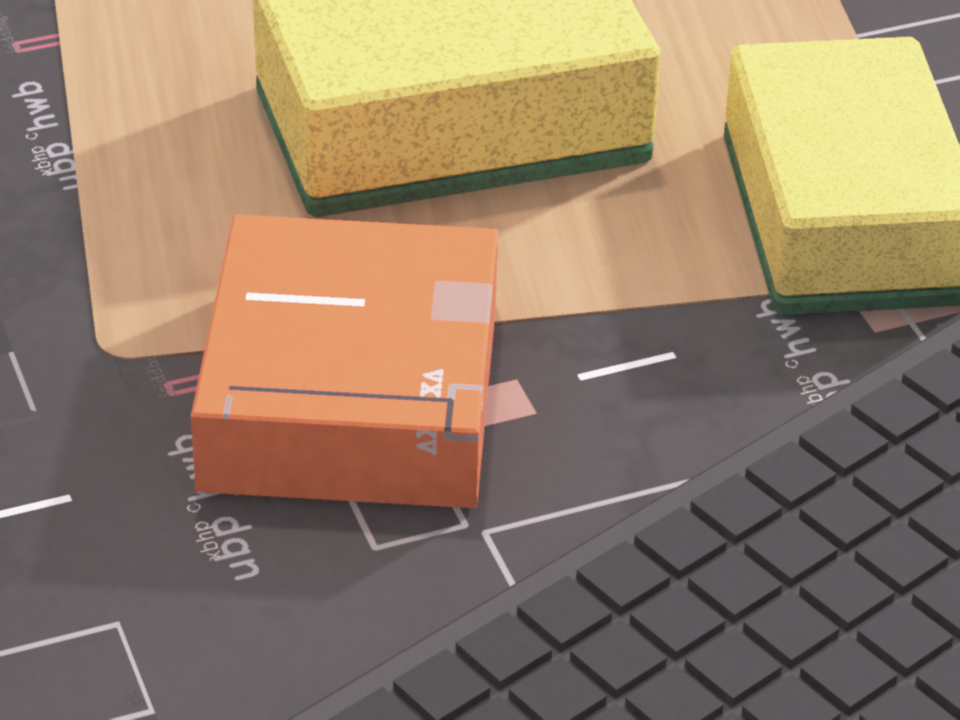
The camera sees the sponge at pixel column 451, row 94 at a depth of 0.814 metres.
A string stretched from the box at pixel column 347, row 362 to the spot at column 510, row 147 would measure 0.119 metres.
The 3D distance between the sponge at pixel column 451, row 94 and the spot at column 223, row 355 comes to 0.118 metres.
In camera coordinates, the box at pixel column 347, row 362 has a depth of 0.740 metres.
The spot at column 798, row 591 lies at roughly 0.701 metres from the camera.
Between the spot at column 466, row 191 and the spot at column 572, row 473, the distance is 0.119 metres.
Taking depth into account, the spot at column 246, row 104 and the spot at column 798, row 591 are 0.260 metres apart.
